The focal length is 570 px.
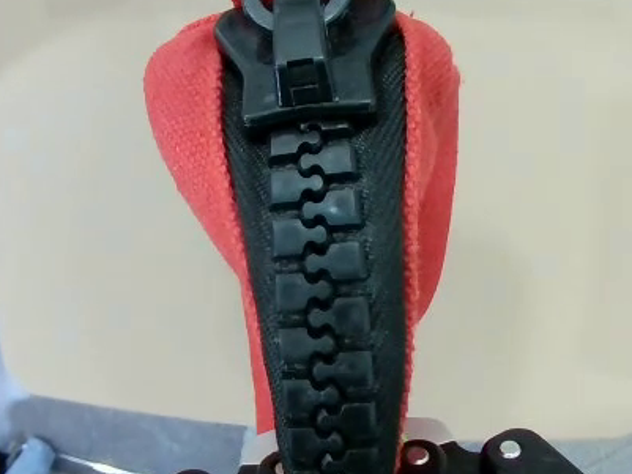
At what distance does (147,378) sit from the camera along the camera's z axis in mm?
461

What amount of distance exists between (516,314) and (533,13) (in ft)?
0.73

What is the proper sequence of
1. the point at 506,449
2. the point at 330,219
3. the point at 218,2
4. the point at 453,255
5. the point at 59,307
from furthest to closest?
the point at 59,307 → the point at 453,255 → the point at 218,2 → the point at 506,449 → the point at 330,219

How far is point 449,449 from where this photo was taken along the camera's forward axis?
11.1cm

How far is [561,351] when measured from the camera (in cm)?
42.4

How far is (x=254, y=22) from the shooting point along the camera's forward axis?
96mm

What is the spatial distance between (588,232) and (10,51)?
47.7 centimetres

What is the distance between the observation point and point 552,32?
1.203ft

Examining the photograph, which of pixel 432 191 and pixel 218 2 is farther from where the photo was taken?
pixel 218 2

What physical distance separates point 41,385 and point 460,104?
43.3cm

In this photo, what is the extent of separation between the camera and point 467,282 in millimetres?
417

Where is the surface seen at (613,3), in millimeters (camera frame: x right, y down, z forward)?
(220, -169, 356)

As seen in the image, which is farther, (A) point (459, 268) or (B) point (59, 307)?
(B) point (59, 307)

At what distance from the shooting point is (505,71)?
0.38 m

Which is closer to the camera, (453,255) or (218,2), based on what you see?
(218,2)

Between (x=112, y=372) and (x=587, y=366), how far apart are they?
40.0 centimetres

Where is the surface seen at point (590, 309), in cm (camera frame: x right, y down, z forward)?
(21.7, 5.7, 41.4)

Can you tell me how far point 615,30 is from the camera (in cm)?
36.1

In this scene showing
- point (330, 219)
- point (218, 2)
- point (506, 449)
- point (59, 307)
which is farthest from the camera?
point (59, 307)

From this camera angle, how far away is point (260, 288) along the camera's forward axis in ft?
0.27

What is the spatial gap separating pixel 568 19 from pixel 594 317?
22.7cm

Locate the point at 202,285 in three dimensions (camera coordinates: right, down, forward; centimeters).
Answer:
(-8.8, 3.8, 43.6)
